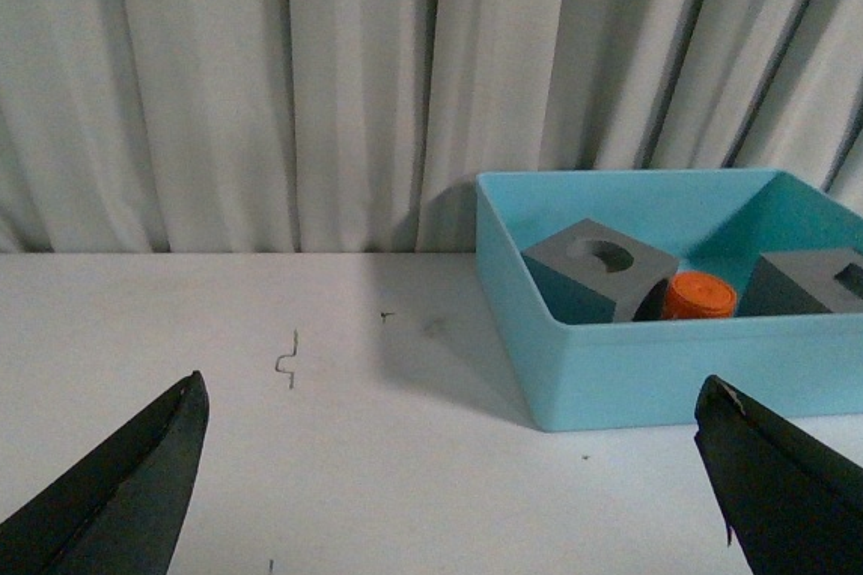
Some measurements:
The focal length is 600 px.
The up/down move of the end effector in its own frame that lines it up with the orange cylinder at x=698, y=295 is 17.8 cm down.
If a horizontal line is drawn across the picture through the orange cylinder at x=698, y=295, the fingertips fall below it.
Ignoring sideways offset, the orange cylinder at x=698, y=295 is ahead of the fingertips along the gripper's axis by 29.0 cm.
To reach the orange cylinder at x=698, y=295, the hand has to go right.
